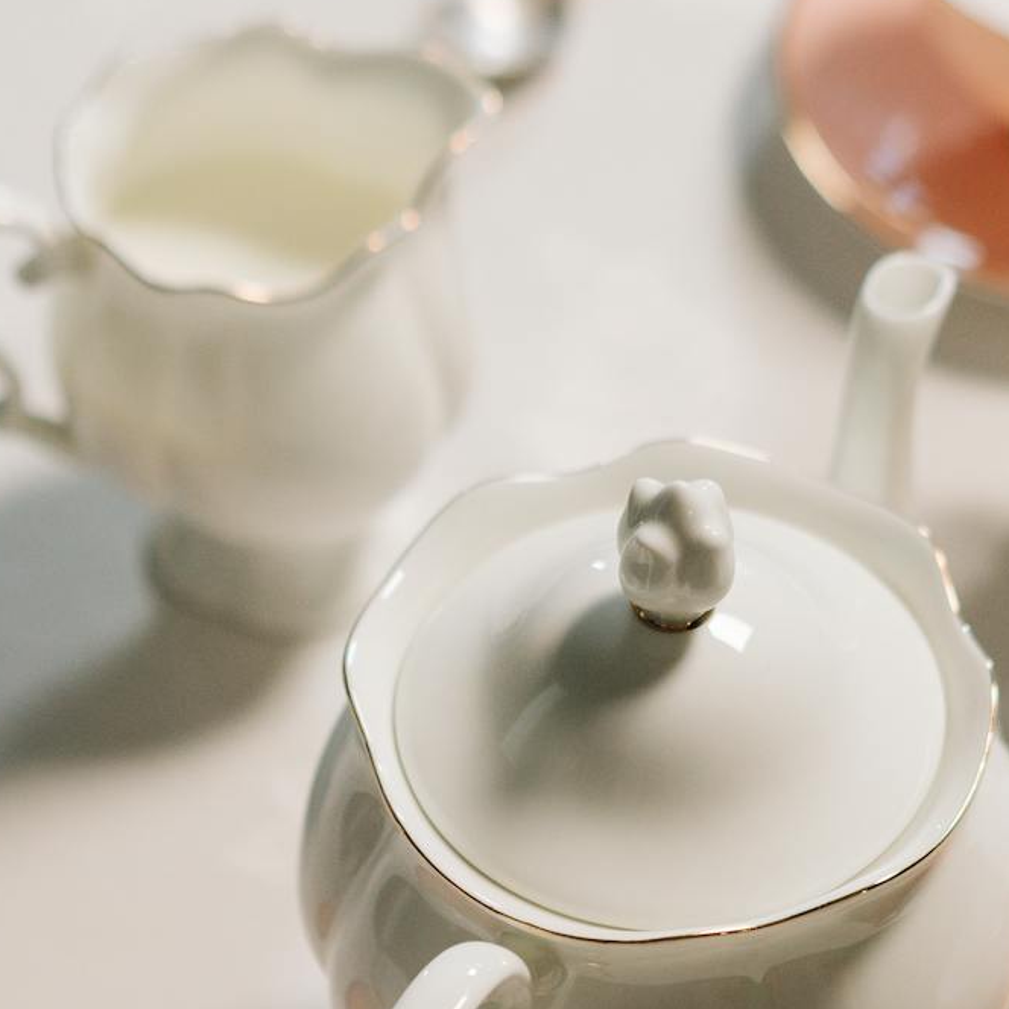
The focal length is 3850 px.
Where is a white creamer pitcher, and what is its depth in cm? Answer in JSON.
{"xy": [243, 301], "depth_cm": 69.7}
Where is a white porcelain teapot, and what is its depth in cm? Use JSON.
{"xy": [673, 851], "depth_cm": 59.2}
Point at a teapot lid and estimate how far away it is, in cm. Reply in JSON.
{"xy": [670, 698], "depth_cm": 59.6}
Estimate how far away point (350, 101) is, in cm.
74.9
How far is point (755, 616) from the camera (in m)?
0.605
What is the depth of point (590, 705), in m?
0.597
